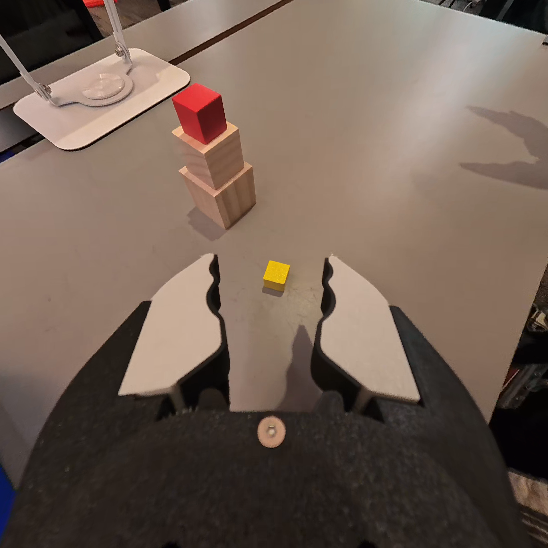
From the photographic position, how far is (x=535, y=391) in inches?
9.19

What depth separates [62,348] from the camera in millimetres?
202

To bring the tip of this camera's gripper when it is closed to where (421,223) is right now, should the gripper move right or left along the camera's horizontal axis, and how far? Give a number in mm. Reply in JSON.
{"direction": "right", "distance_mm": 164}

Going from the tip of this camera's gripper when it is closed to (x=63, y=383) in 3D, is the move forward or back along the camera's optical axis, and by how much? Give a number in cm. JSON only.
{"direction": "forward", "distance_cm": 4.6}

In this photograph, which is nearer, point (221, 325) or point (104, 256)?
point (221, 325)

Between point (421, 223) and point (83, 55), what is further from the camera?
point (83, 55)

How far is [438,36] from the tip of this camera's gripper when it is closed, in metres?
0.589

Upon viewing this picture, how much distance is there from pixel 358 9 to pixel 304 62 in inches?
9.21

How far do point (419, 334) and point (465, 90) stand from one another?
475 millimetres

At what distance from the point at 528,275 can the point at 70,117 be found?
59.3 centimetres

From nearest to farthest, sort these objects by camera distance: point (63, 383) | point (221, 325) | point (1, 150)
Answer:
point (221, 325), point (63, 383), point (1, 150)

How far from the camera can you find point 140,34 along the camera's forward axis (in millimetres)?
432

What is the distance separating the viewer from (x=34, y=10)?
728 millimetres

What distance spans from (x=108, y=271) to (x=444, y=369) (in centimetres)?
27.4

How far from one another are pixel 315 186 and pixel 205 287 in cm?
22.5

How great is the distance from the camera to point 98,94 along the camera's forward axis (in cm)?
33.6

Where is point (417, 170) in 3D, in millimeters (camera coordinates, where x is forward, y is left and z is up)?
(286, -178, 129)

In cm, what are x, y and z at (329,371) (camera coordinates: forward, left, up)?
(7.0, -1.7, -3.0)

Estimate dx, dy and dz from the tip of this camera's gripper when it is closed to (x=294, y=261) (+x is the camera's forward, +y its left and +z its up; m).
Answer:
(0.092, -0.022, 0.003)

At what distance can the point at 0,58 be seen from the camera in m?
0.731

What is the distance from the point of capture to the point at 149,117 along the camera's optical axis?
332 millimetres

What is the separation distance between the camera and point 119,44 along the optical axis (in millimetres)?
355

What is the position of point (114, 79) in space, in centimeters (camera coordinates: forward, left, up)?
(35.1, 24.4, 29.7)

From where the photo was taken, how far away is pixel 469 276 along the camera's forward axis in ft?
0.745

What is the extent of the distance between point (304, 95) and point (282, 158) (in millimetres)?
141

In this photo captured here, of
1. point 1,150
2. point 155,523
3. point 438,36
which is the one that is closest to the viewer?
point 155,523

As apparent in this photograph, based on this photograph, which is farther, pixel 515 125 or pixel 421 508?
pixel 515 125
